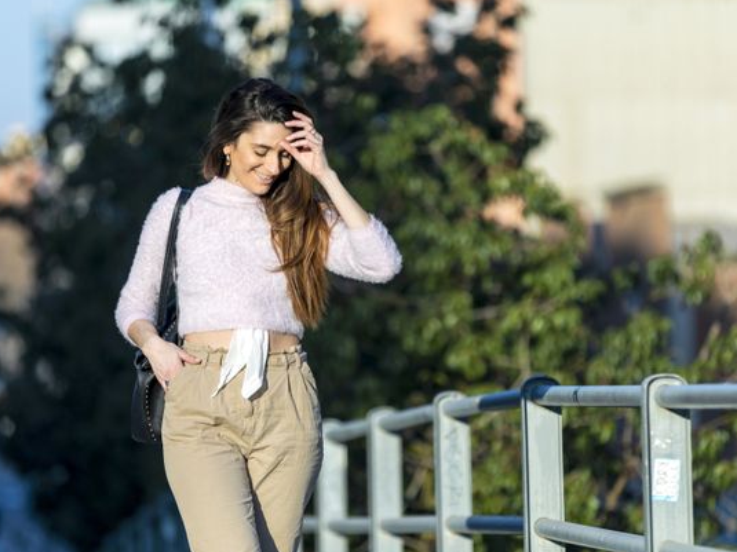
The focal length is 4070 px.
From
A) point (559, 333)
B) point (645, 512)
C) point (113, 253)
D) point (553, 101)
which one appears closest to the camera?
point (645, 512)

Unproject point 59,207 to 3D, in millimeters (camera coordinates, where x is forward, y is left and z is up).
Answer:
(51575, 3908, 872)

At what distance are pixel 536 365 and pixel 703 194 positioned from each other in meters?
33.7

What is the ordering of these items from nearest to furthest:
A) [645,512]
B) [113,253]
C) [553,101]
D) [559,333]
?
1. [645,512]
2. [559,333]
3. [113,253]
4. [553,101]

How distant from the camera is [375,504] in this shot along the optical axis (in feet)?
55.1

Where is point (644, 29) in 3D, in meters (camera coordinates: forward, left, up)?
(63.89, -4.32, 3.87)

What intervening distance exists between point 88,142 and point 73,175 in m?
2.56

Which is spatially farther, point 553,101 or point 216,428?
point 553,101

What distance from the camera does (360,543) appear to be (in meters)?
26.1

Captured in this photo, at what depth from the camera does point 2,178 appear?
5956cm

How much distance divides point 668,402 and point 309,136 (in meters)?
1.21

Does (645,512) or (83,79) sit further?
(83,79)

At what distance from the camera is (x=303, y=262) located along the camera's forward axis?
10.1m

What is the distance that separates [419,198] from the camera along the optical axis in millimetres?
28657

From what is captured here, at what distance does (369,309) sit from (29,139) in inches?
991

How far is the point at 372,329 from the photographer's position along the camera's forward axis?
2780 cm

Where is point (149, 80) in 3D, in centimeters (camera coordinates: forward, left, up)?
(4182, 225, 201)

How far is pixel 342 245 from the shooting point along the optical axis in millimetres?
10232

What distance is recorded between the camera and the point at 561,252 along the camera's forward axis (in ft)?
89.5

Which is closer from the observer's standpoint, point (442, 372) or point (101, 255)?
point (442, 372)

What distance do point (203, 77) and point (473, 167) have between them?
22.2 ft

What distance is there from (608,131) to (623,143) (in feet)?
1.19

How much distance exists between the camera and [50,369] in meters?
53.5
